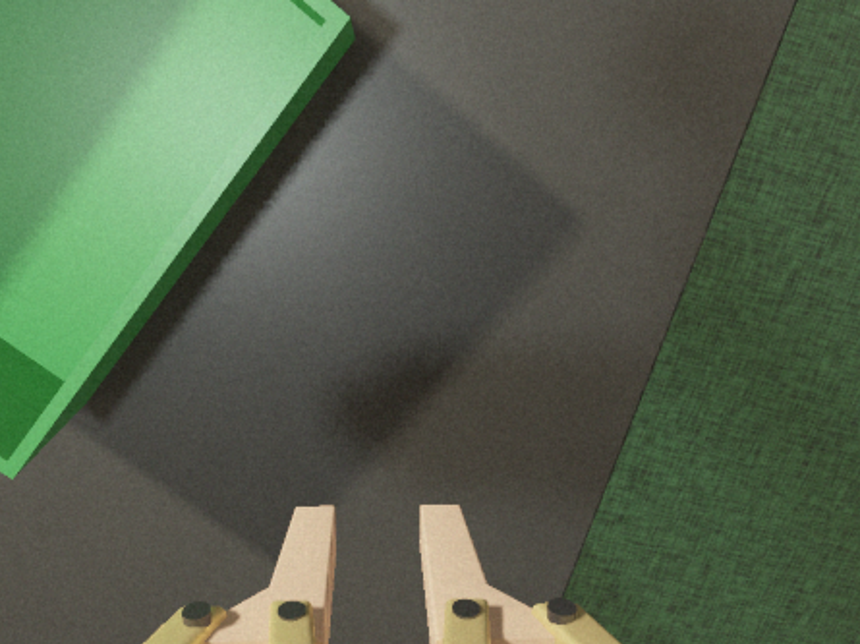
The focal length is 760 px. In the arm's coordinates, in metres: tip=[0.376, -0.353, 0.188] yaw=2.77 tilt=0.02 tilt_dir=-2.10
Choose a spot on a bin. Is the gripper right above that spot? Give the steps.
Bin: pixel (6, 184)
Where the gripper would land: (375, 337)
Offset right in the picture ≈ -0.128 m
Offset up in the picture ≈ 0.059 m
Picture right, in the arm's axes = (cos(yaw), sin(yaw)) = (cos(2.77), sin(2.77)) = (-0.932, 0.363)
Picture up, in the arm's axes = (-sin(yaw), cos(yaw)) = (-0.363, -0.932)
Move = offset right × picture right + offset up × picture up = -0.128 × (-0.932, 0.363) + 0.059 × (-0.363, -0.932) = (0.098, -0.101) m
Target = tip + move = (0.376, -0.353) + (0.098, -0.101) = (0.474, -0.454) m
Length of the move = √(0.098² + (-0.101)²) = 0.141 m
Lined up (within 0.02 m)? 0.141 ≥ 0.02, so no
